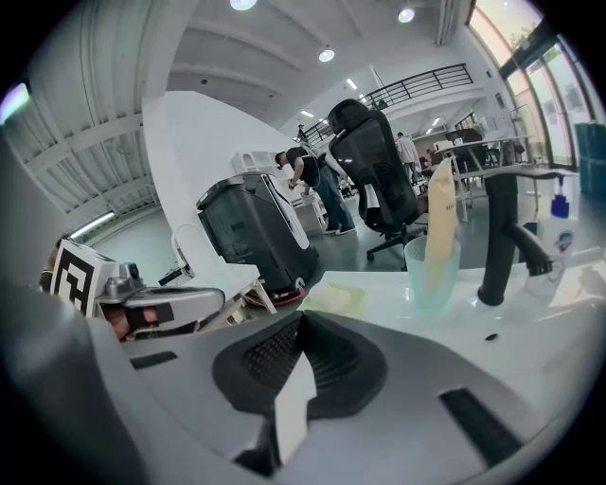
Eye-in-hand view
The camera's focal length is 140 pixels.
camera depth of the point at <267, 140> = 267 centimeters
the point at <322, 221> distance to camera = 301 centimeters
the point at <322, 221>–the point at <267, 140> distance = 213 centimeters
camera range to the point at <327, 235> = 225 centimeters
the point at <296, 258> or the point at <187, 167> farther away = the point at <187, 167>
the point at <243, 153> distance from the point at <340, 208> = 183 centimeters
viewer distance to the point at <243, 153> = 209 centimeters
